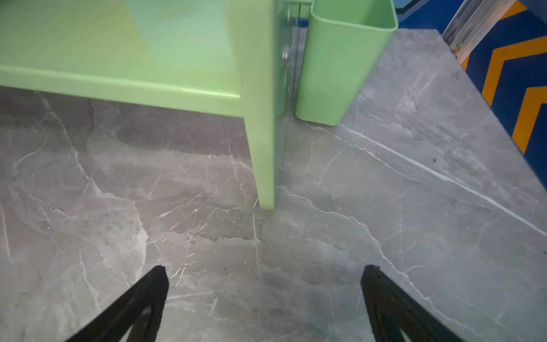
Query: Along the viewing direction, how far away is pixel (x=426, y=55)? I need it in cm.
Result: approximately 28.6cm
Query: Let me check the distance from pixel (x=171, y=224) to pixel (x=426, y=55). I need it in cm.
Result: approximately 40.0cm
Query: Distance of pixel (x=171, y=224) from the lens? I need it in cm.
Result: approximately 17.5cm
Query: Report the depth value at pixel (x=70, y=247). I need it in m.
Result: approximately 0.167m
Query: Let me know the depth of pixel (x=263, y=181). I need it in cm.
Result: approximately 12.1cm
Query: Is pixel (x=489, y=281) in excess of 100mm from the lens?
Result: yes
